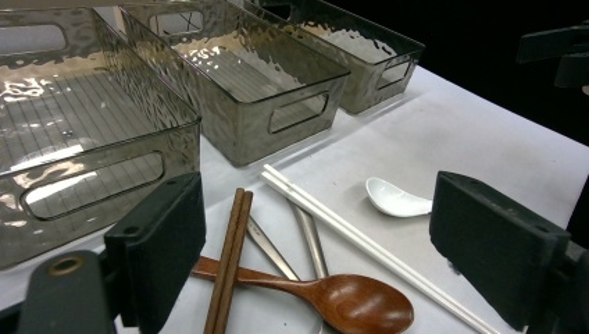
Query: What's the distance from my viewpoint to the white chopsticks at (361, 244)?
A. 26.1 centimeters B. 13.2 centimeters
Result: A.
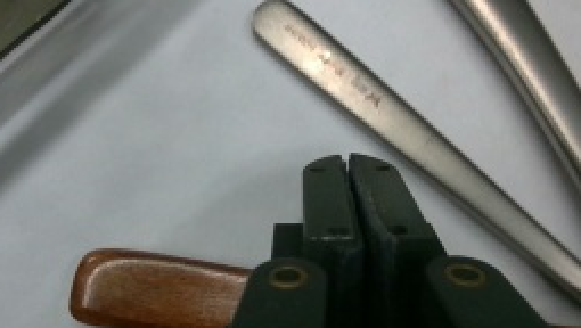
Query: What's the distance from my viewpoint to point (276, 60)?
A. 12.1 centimeters B. 34.9 centimeters C. 20.5 centimeters
Result: A.
